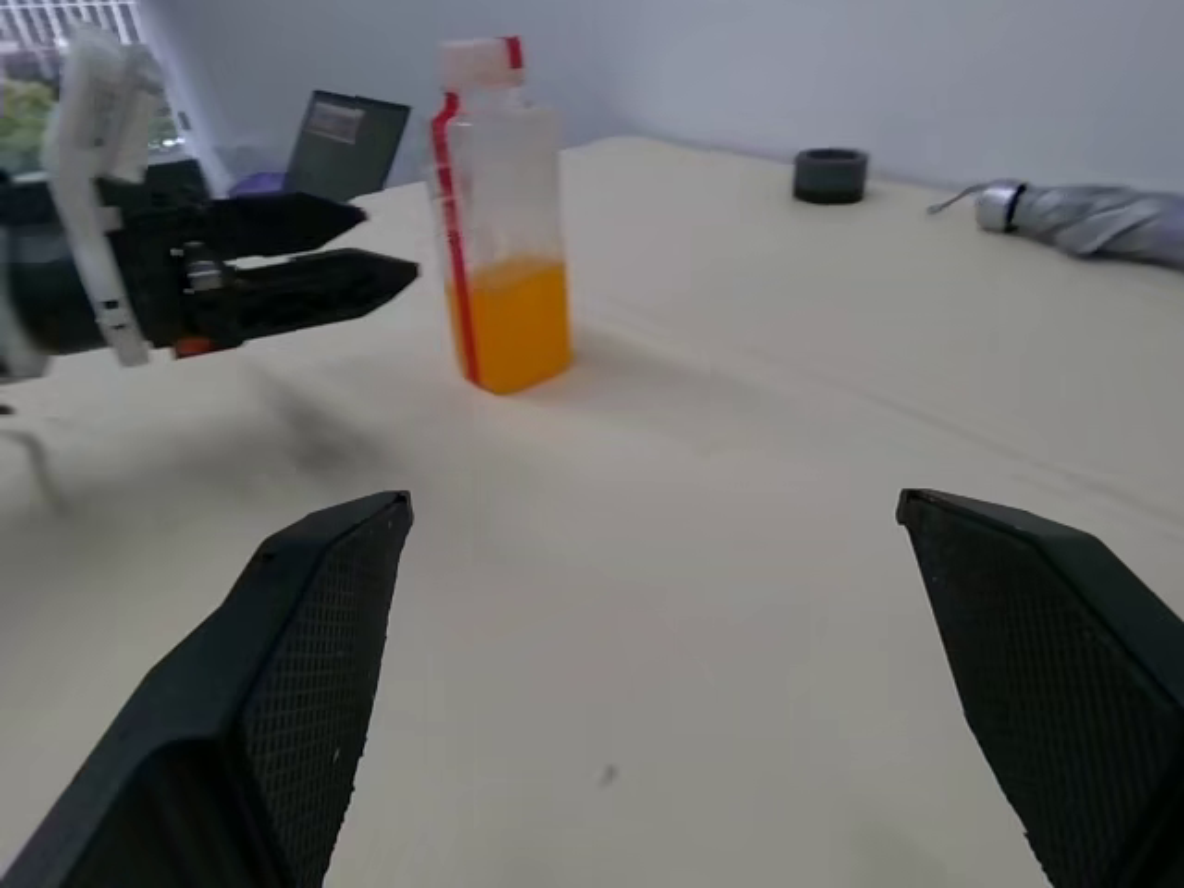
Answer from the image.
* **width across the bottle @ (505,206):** 6.2 cm
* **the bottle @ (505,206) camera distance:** 35.1 cm
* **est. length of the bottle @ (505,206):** 16.5 cm
